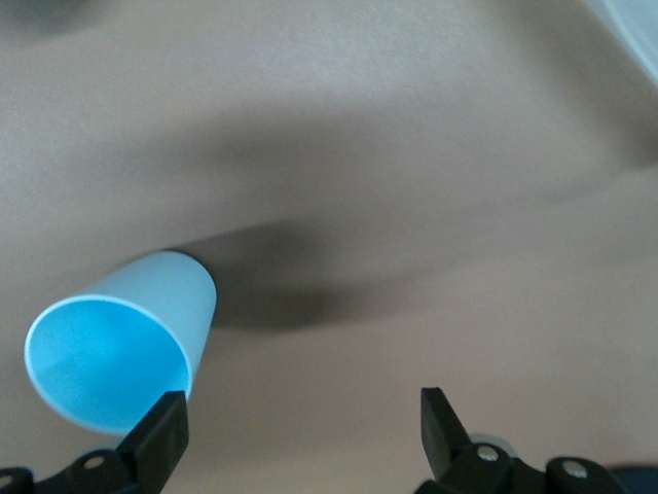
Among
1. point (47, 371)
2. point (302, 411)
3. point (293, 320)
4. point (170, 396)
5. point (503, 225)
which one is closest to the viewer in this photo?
point (170, 396)

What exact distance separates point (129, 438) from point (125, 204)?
0.159m

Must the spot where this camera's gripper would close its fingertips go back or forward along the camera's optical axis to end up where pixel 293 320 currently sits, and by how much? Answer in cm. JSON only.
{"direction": "forward", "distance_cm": 10.2}

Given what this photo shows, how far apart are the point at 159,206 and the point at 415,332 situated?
0.598ft

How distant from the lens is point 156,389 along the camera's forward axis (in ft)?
0.740

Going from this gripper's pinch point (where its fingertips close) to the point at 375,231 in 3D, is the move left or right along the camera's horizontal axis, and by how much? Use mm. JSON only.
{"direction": "right", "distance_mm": 38}

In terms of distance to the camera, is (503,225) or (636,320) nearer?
(503,225)

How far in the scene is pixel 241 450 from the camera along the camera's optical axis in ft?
1.004

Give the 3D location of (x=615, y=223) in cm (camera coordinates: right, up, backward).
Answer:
(17.4, 1.5, -24.2)

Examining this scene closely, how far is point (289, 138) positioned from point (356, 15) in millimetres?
71

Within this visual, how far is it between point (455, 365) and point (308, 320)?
0.109 m

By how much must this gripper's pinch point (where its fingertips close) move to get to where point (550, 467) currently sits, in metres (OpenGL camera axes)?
(0.064, 0.006, 0.068)

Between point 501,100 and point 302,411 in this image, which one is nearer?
point 501,100

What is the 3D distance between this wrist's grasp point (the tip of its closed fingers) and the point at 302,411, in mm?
143

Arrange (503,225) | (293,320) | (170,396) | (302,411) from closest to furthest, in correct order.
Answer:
(170,396)
(503,225)
(293,320)
(302,411)

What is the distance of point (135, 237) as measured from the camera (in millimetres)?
243

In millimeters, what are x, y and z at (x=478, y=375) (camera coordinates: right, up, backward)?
(105, -90, -283)

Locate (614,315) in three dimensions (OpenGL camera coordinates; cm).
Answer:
(19.0, -4.5, -26.6)

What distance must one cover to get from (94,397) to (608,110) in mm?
321

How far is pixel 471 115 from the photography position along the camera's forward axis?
21.9 cm

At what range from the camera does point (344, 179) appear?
0.231 metres

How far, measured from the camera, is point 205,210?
9.35 inches

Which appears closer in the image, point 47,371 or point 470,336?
point 47,371

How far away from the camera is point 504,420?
0.977ft

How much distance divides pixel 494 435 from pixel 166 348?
0.249m

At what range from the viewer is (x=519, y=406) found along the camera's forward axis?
0.293 meters

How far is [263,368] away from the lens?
0.915ft
